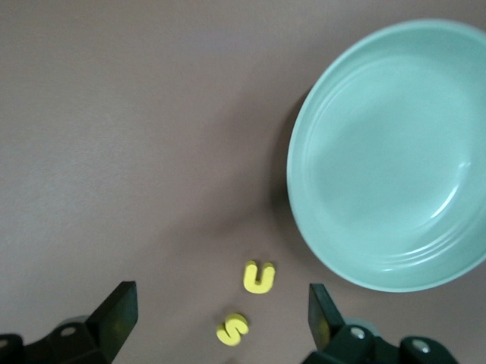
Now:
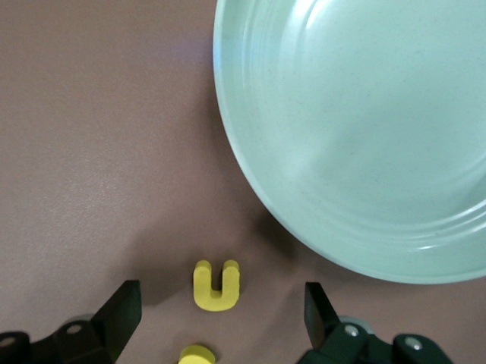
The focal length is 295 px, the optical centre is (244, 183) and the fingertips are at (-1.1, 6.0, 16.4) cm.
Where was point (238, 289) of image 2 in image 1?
[272, 281]
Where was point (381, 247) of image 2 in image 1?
[364, 267]
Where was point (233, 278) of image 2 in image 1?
[270, 274]
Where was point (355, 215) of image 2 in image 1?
[349, 245]
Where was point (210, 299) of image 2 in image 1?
[253, 285]
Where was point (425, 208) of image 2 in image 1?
[392, 245]
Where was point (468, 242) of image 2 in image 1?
[417, 268]
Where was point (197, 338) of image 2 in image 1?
[239, 309]
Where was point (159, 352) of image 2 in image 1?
[212, 315]
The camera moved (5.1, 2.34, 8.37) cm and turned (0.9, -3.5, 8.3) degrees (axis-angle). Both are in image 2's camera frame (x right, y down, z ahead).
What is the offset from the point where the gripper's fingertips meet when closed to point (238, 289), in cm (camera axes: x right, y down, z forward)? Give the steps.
Match in image 1: (272, 281)
Lens distortion: small
With the camera's turn undone = (272, 281) rotated by (-0.9, 3.5, -8.3) degrees = (305, 281)
Shift in x = 305 - 238 = 67 px
Pixels from centre = 305 - 244 = 61 px
Depth = (focal length * move right - pixels from centre * move ahead) / shift = (295 * 5.1 - 61 * 8.37) / 67 = (1504.5 - 510.57) / 67 = 993.93 / 67 = 14.8 cm
Right of the camera = (x - centre x) * depth / focal length = (238 - 244) * 14.8 / 295 = -0.3 cm
Down from the camera = (y - centre y) * depth / focal length = (289 - 183) * 14.8 / 295 = 5.3 cm
From the fingertips = (right, down, depth) - fingertips = (-0.3, 5.3, 14.8) - (-1.1, 6.0, 16.4) = (0.8, -0.7, -1.6) cm
Between the fingers? yes
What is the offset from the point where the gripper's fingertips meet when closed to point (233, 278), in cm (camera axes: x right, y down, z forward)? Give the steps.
Match in image 1: (270, 274)
Lens distortion: small
With the camera's turn undone = (270, 274) rotated by (-0.9, 3.5, -8.3) degrees = (302, 274)
Shift in x = 302 - 233 = 69 px
Pixels from centre = 302 - 244 = 58 px
Depth = (focal length * move right - pixels from centre * move ahead) / shift = (295 * 5.1 - 58 * 8.37) / 69 = (1504.5 - 485.46) / 69 = 1019.04 / 69 = 14.8 cm
Right of the camera = (x - centre x) * depth / focal length = (233 - 244) * 14.8 / 295 = -0.6 cm
Down from the camera = (y - centre y) * depth / focal length = (278 - 183) * 14.8 / 295 = 4.8 cm
From the fingertips = (right, down, depth) - fingertips = (-0.6, 4.8, 14.8) - (-1.1, 6.0, 16.4) = (0.5, -1.2, -1.6) cm
Between the fingers? maybe
